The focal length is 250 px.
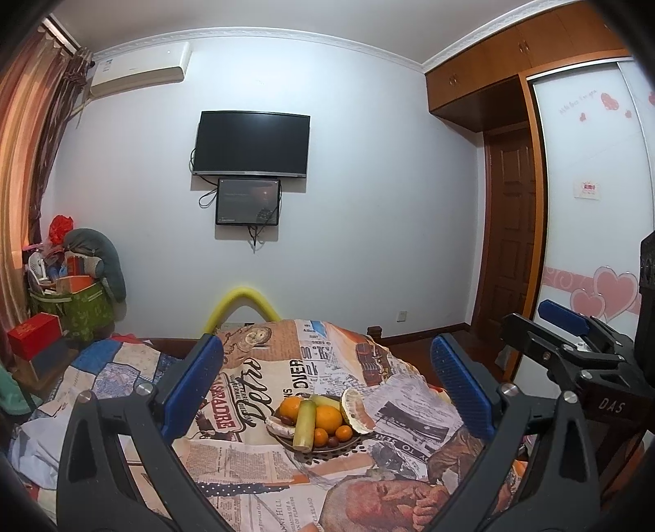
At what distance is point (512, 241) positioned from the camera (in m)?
1.748

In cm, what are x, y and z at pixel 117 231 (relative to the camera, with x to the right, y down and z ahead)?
(-140.8, -21.8, 123.6)

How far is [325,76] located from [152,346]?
2.002 metres

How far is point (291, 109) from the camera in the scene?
1472mm

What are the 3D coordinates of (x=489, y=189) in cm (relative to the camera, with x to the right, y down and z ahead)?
(151.5, -69.9, 194.4)

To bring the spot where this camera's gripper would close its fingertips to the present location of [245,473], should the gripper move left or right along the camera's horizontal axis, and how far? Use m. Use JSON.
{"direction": "left", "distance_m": 0.135}

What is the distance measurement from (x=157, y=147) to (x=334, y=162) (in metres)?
1.222

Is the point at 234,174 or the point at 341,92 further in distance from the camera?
the point at 341,92

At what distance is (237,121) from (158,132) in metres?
0.567

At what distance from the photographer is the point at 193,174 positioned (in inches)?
51.68

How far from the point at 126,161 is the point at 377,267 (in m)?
1.991

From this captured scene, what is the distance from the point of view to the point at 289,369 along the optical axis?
2.176 ft

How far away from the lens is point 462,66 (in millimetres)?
1254

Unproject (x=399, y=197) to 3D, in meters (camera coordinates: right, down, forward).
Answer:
(0.542, -0.507, 1.821)

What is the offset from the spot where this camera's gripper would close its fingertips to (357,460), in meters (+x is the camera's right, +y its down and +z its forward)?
(0.051, 0.315, 0.216)

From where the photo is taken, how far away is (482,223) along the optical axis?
6.791 feet

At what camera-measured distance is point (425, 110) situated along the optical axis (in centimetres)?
177.1

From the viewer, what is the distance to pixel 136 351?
795 mm

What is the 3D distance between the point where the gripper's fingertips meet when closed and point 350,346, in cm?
75.5

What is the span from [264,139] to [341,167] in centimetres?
55.8

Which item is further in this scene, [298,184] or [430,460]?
[298,184]

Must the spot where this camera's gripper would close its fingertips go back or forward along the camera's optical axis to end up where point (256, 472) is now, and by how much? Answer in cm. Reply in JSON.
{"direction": "forward", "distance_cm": 16.5}

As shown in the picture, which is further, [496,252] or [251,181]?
[496,252]

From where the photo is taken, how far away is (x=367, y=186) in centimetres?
172.8

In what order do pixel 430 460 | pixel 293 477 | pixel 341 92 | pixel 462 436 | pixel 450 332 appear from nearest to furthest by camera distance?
pixel 293 477
pixel 430 460
pixel 462 436
pixel 341 92
pixel 450 332

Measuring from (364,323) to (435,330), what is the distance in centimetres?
79.6

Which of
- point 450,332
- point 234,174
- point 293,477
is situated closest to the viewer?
point 293,477
